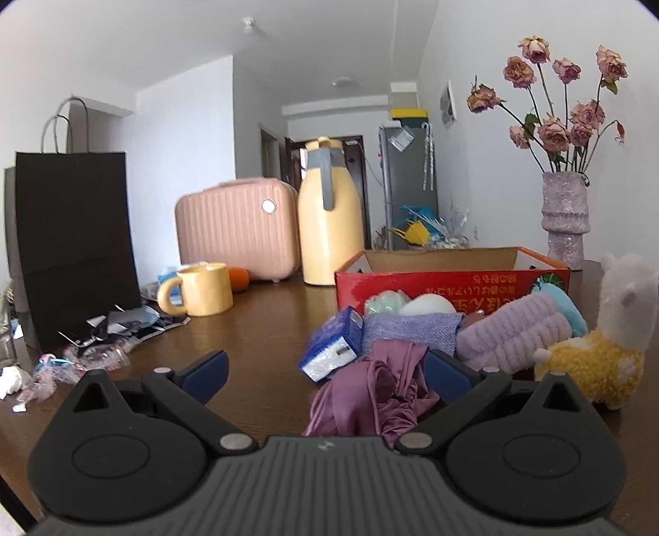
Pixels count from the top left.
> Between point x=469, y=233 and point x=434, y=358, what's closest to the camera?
point x=434, y=358
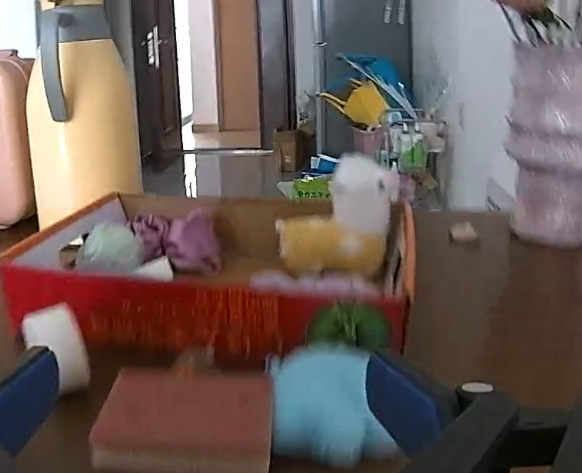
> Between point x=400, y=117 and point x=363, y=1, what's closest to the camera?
point x=400, y=117
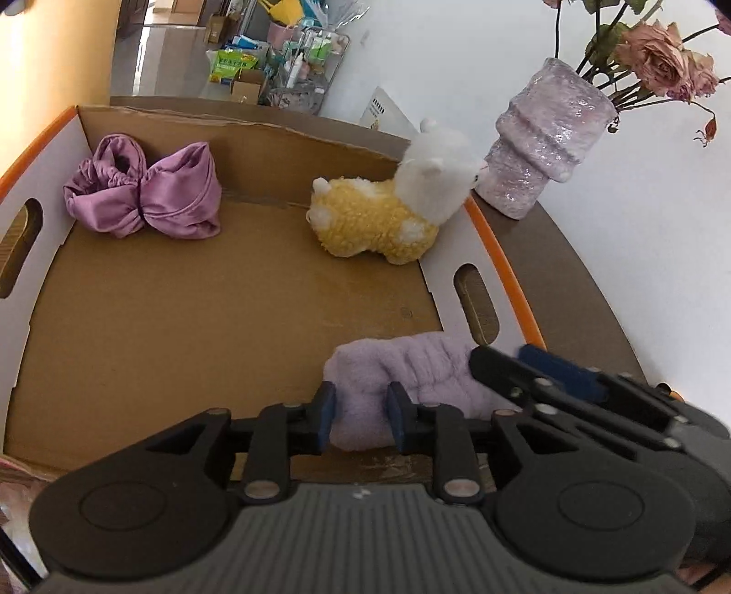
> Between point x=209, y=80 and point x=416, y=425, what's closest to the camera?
point x=416, y=425
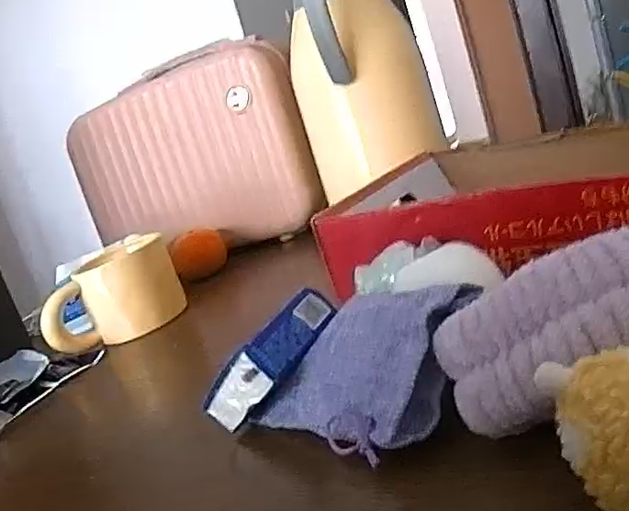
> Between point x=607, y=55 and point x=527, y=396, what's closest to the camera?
point x=527, y=396
